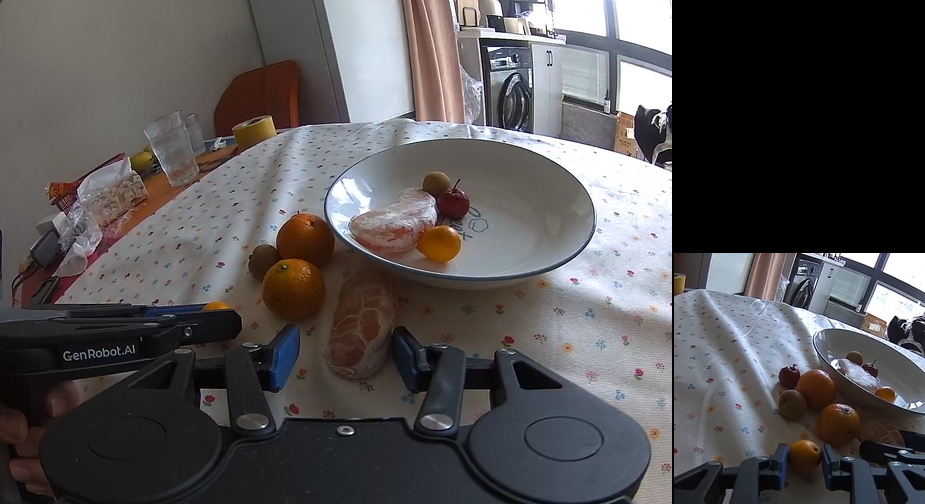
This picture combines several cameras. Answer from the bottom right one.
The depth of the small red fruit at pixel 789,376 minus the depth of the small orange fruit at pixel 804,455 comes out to 10 centimetres.
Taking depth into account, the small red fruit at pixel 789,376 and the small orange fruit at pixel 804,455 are 11 centimetres apart.
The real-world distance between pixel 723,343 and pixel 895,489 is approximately 26 centimetres.
